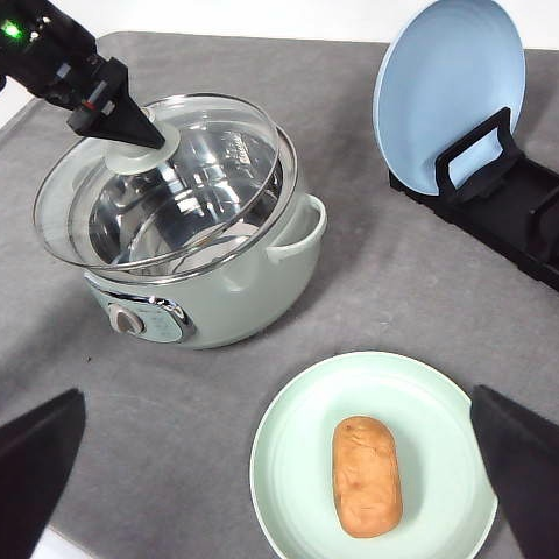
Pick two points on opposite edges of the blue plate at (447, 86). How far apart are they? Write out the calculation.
Actual span ≈ 19.1 cm
Opposite edges: (378, 146), (515, 28)
Apparent span = √((515 − 378)² + (146 − 28)²) = 181 px
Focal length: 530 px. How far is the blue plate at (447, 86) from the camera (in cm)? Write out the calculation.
Depth = focal length × actual span ÷ apparent span = 530 × 19.1 ÷ 181 = 55.9 cm
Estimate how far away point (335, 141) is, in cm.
71.6
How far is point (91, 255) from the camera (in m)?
0.511
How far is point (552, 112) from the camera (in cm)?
65.2
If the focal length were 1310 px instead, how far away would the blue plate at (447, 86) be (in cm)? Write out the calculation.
Depth = focal length × actual span ÷ apparent span = 1310 × 19.1 ÷ 181 = 138.2 cm
